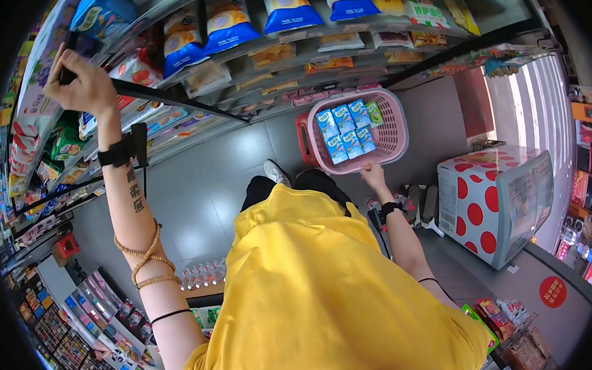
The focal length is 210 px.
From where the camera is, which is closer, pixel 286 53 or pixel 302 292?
pixel 302 292

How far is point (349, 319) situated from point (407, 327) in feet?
0.253

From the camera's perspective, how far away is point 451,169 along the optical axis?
130.5 cm

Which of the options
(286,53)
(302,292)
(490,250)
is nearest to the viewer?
(302,292)

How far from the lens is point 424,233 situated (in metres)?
1.760

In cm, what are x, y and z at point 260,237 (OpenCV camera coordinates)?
(-6.9, 10.2, 39.1)

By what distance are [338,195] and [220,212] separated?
4.345 feet

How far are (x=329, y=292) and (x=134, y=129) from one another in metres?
0.388

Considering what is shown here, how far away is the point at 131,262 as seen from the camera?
0.250 metres

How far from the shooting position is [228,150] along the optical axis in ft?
5.017

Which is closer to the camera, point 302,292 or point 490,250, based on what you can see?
point 302,292

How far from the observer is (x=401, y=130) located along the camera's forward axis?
78.7 centimetres

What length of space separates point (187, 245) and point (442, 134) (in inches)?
101.98

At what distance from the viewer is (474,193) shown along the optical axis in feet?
3.490

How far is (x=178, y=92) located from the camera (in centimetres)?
49.4

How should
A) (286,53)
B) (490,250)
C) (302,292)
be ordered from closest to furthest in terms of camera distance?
(302,292) → (286,53) → (490,250)

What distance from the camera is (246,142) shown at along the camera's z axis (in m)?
1.508

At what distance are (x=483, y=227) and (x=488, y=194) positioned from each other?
0.268 m

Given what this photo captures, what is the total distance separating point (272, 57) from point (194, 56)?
9.02 inches

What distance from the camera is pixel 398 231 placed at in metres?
0.496

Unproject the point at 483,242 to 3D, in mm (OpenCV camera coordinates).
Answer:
(1389, 432, 1007)

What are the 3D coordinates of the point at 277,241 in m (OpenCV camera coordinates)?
(-0.033, 0.101, 0.356)
